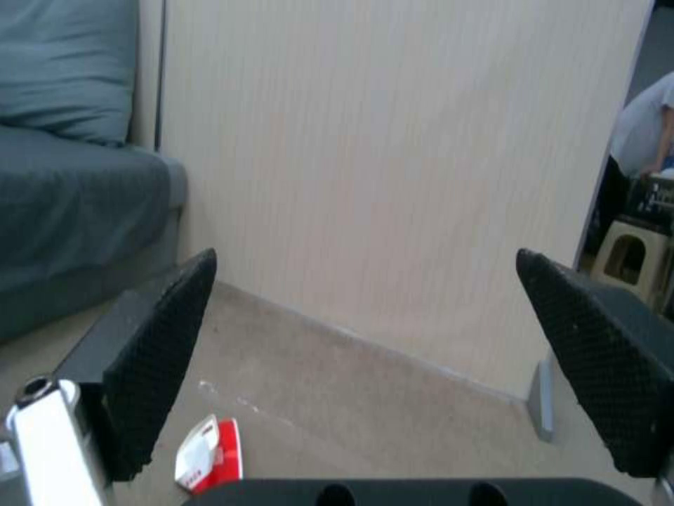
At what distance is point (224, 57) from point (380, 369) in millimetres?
875

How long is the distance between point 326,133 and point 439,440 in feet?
2.311

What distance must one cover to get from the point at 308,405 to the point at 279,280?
43.5cm

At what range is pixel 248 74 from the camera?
106.6cm

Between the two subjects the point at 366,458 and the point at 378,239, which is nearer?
the point at 366,458

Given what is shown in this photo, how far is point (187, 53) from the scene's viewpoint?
110.8cm

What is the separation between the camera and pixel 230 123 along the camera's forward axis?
3.650 feet

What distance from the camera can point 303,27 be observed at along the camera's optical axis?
3.266ft

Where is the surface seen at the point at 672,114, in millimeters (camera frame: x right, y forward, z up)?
(2648, 2660, 824)

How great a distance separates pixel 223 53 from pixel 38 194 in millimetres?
596

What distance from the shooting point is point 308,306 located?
115.9cm

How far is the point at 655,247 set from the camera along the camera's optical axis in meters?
2.187

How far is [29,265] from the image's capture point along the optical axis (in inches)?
27.61

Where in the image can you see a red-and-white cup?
(210,454)

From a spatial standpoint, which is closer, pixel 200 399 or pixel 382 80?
pixel 200 399

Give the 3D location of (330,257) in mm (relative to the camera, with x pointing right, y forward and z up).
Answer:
(-21, 1105, -10)

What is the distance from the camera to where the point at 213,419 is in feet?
2.023
